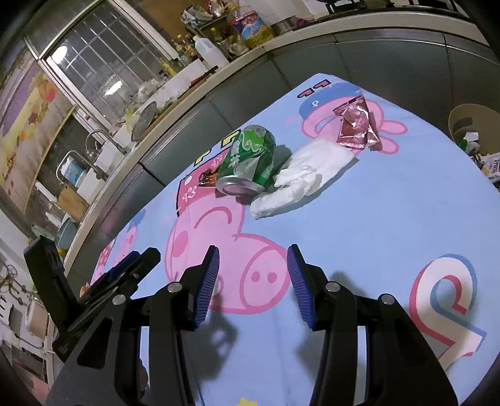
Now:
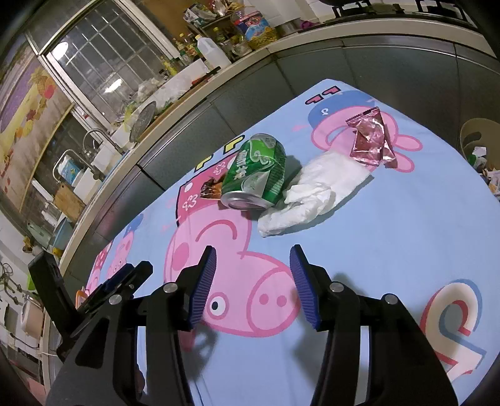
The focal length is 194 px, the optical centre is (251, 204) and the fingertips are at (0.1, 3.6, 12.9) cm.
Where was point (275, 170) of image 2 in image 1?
[265, 156]
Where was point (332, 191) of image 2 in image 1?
[318, 173]
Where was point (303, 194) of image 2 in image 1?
[291, 177]
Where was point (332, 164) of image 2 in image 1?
[320, 149]
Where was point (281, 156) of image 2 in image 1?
[270, 144]
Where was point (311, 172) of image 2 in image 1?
[299, 158]
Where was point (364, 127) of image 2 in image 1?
[349, 115]
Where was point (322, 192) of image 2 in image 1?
[308, 175]
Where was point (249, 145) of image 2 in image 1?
[242, 135]
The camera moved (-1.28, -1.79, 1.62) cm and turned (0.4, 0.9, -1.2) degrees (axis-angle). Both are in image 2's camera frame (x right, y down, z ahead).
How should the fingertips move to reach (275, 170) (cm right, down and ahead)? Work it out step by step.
Same point in image 1: (265, 156)
Lens distortion: small
With the camera's turn undone = (265, 156) rotated by (-0.4, -0.9, 1.2) degrees = (263, 158)
Parallax in x = 263 − 275 = -12 px
Pixels from centre = 263 − 251 = 12 px
Depth = (focal length × move right − pixels from centre × move ahead) ÷ parallax = (194 × (-1.28) − 12 × 1.62) ÷ (-12) = (-248.32 − 19.44) ÷ (-12) = -267.76 ÷ (-12) = 22.3 cm
Right of the camera = (x − centre x) × depth ÷ focal length = (275 − 251) × 22.3 ÷ 194 = 2.8 cm
Down from the camera = (y − centre y) × depth ÷ focal length = (170 − 204) × 22.3 ÷ 194 = -3.9 cm
From the fingertips = (right, down, depth) − fingertips = (2.8, -3.9, 22.3) − (0.1, 3.6, 12.9) = (2.7, -7.5, 9.4) cm
Between the fingers? no
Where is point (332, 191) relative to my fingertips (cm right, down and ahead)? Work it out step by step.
Same point in image 1: (318, 173)
Lens distortion: too large to triangulate
Estimated depth ≈ 18.7 cm
Right of the camera ≈ 8.3 cm
Down from the camera ≈ -1.4 cm
From the fingertips = (right, down, depth) − fingertips = (8.3, -1.4, 18.7) − (0.1, 3.6, 12.9) = (8.2, -5.0, 5.8) cm
Between the fingers? no
